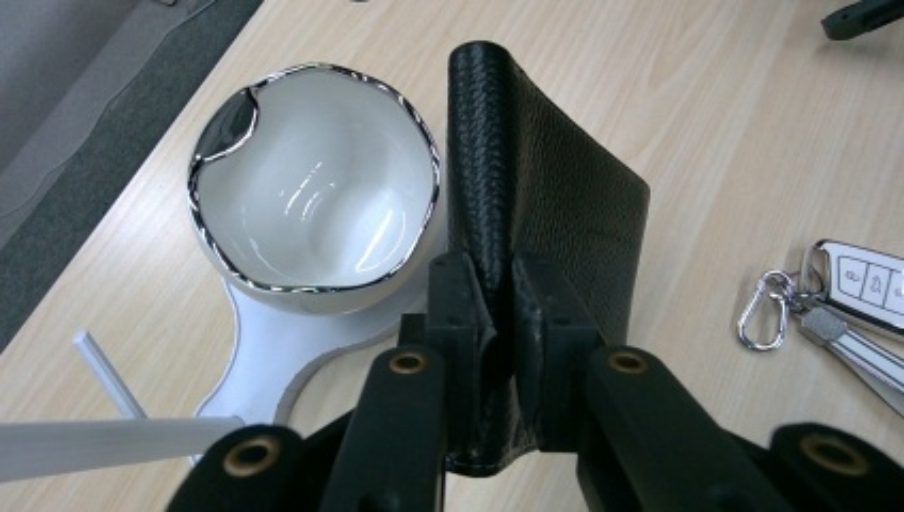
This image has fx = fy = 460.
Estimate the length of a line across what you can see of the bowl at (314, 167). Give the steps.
Real span: about 13.1 cm
Edge pixels: (314, 65), (314, 312)
Apparent span = 312 - 65 = 247 px
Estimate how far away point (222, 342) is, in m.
0.317
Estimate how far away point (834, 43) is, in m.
0.312
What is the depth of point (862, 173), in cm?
27.9
